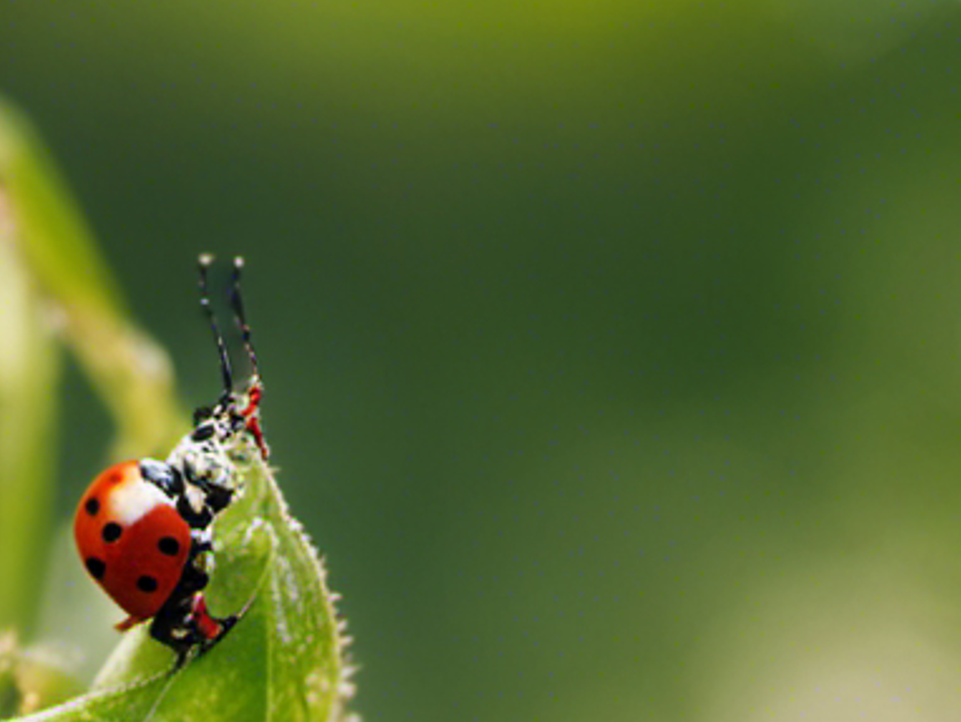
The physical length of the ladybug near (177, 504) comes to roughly 0.011 meters.
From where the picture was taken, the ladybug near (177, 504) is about 0.105 meters away.
